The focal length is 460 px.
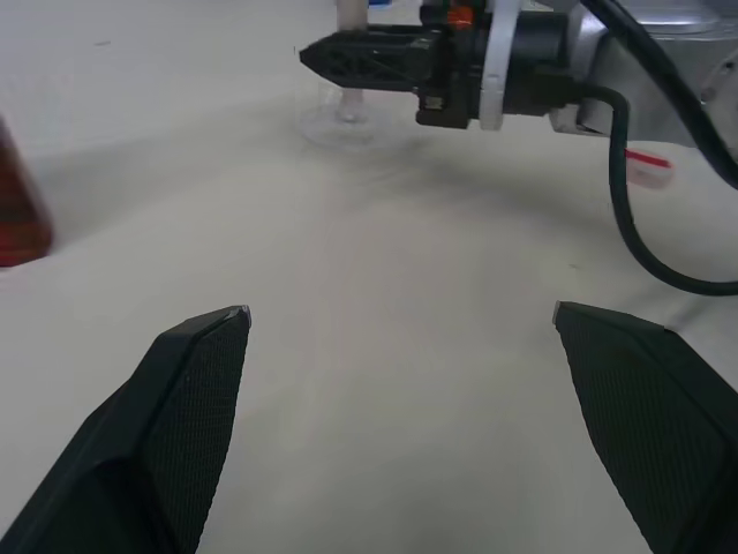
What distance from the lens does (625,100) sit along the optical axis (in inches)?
7.79

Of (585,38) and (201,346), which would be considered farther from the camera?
(585,38)

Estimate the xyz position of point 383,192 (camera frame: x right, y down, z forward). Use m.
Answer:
(0.009, -0.055, 0.279)

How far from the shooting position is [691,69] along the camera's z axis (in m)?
0.187

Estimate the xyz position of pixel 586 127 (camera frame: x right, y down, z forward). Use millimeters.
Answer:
(108, -76, 223)

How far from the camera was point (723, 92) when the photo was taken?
185mm

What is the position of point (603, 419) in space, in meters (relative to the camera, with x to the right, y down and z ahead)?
(0.044, 0.026, 0.084)

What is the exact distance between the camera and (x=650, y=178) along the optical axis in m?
0.326

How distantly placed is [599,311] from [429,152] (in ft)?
0.813

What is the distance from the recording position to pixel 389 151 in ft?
1.035

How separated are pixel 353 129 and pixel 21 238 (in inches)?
8.49

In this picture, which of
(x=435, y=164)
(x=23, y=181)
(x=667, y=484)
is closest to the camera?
(x=667, y=484)

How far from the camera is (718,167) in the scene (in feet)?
0.633

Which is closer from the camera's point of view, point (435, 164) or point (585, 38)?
point (585, 38)

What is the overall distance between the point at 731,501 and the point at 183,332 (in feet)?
0.273

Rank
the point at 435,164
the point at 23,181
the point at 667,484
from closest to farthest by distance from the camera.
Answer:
the point at 667,484 → the point at 23,181 → the point at 435,164

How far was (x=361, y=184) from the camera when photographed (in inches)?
11.12

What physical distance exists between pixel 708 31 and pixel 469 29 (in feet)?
0.322

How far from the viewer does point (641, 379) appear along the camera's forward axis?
0.238ft

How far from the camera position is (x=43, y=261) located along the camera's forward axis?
0.207 meters

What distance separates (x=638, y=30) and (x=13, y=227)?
0.906 feet

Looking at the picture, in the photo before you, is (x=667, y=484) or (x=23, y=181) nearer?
(x=667, y=484)

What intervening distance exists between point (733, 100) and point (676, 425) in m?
0.185
